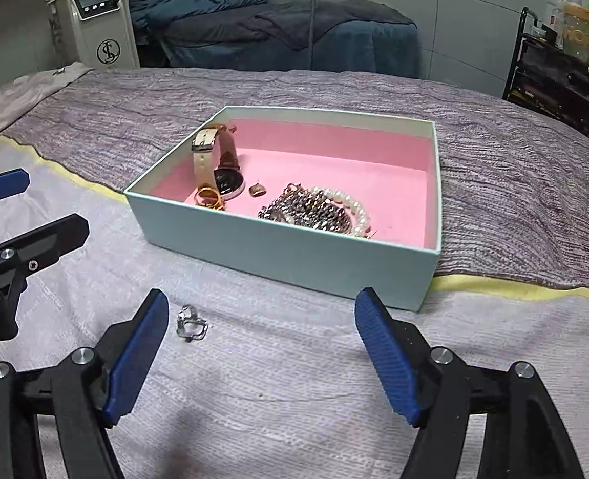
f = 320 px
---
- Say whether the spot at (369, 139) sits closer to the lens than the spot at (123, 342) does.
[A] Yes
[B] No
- B
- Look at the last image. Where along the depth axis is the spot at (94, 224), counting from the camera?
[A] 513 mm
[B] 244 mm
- B
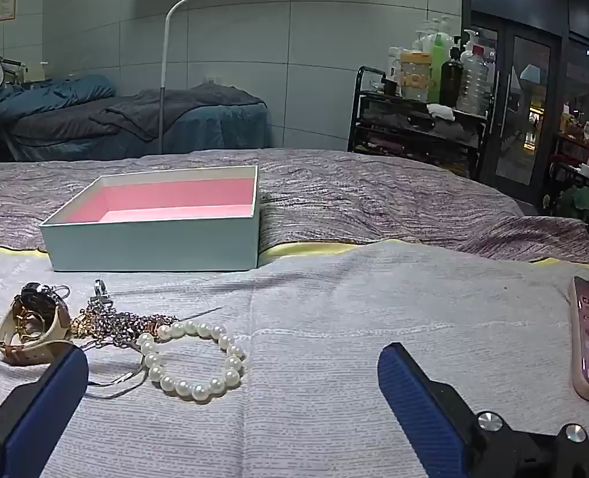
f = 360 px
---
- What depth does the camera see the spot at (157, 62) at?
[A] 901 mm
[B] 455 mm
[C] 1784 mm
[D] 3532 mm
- C
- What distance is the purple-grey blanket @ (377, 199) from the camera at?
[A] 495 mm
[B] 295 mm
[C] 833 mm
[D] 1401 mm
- A
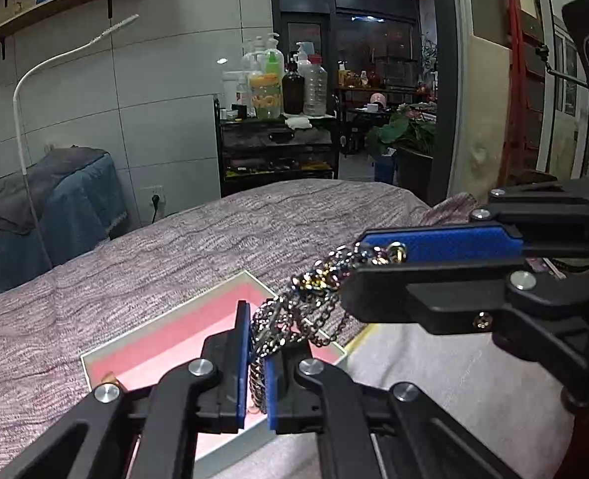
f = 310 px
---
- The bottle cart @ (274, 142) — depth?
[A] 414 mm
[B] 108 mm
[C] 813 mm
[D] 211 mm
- C
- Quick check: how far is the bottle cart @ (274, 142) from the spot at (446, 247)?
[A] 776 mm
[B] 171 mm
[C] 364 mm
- A
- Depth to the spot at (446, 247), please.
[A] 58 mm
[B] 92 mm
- B
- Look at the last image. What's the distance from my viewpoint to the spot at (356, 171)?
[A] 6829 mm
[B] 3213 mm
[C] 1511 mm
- B
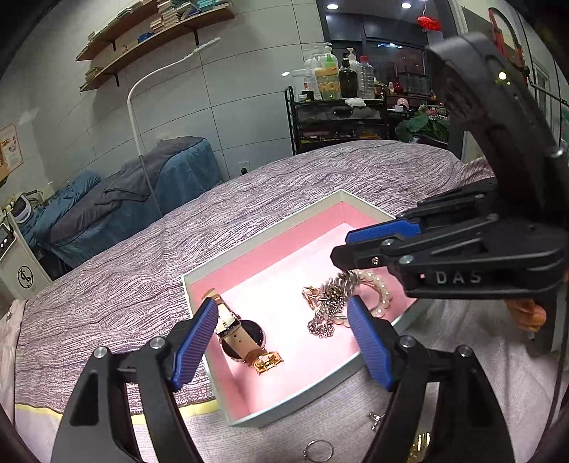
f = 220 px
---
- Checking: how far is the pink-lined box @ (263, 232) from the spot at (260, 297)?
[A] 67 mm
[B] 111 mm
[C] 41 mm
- A
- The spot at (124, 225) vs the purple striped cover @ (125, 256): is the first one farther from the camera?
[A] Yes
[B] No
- A
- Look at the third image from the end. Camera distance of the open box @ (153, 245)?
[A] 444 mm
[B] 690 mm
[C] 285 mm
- C
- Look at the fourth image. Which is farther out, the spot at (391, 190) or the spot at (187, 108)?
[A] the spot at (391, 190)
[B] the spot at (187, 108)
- B
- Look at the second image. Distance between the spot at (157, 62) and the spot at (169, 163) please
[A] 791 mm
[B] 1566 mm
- B
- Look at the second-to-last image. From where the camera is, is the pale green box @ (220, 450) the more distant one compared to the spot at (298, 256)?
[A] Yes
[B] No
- B
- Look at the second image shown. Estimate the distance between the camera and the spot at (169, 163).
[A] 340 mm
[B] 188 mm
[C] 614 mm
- C
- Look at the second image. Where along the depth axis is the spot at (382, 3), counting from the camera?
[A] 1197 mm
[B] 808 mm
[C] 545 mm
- A
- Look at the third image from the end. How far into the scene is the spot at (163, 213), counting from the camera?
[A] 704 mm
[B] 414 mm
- B
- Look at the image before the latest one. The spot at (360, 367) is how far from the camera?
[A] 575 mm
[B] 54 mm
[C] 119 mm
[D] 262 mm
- D
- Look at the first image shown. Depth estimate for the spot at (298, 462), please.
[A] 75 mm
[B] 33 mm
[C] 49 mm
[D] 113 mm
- D
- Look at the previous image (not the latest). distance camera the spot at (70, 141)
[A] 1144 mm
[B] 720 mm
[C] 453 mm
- A
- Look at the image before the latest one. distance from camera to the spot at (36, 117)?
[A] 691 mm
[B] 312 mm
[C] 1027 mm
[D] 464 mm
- C
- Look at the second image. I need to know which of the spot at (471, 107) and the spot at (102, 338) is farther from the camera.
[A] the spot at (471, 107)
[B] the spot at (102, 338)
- A
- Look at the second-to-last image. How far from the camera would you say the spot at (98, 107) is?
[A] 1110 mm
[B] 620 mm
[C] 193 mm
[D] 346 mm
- A
